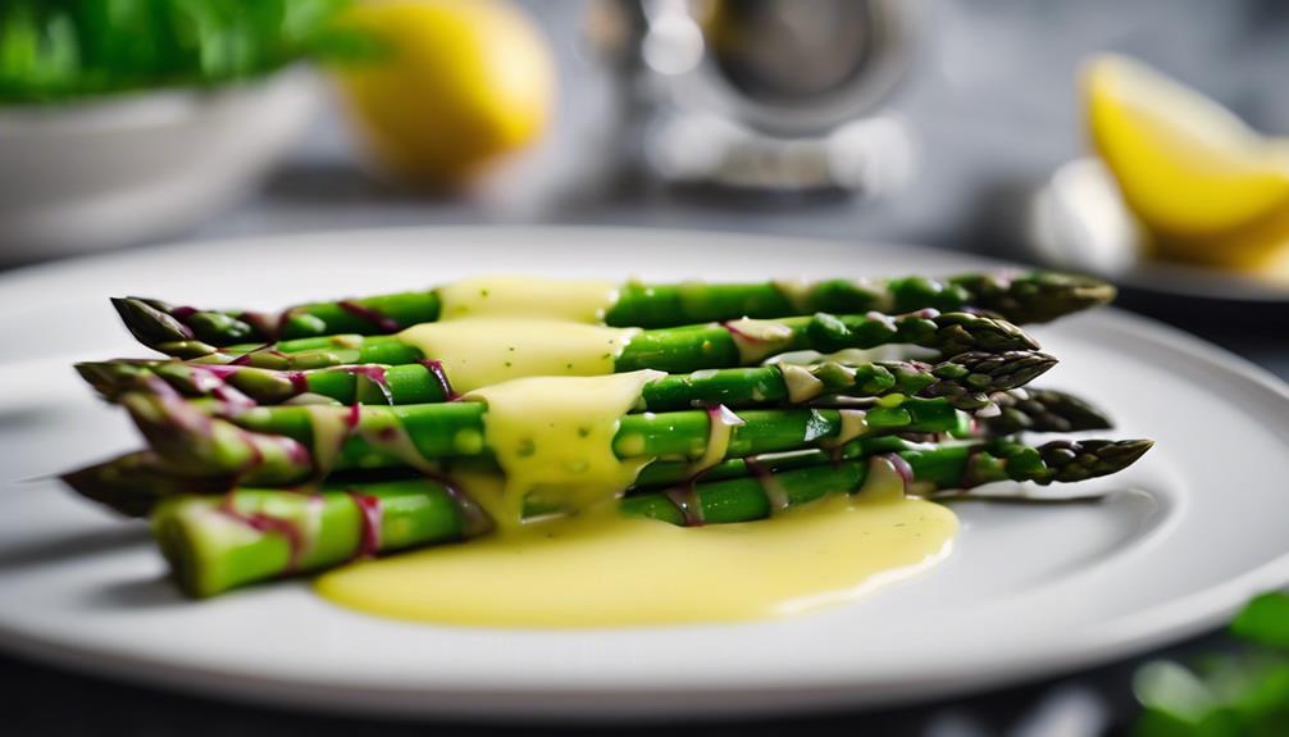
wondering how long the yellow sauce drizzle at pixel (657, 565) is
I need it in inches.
Probably 4.4 in.
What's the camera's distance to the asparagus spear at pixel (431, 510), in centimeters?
It's roughly 38.4 cm from the lens.
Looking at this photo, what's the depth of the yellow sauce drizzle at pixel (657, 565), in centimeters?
Looks like 37.8 cm.
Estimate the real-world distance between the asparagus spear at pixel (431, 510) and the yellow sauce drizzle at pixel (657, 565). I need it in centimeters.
Somewhere around 4.2 cm.
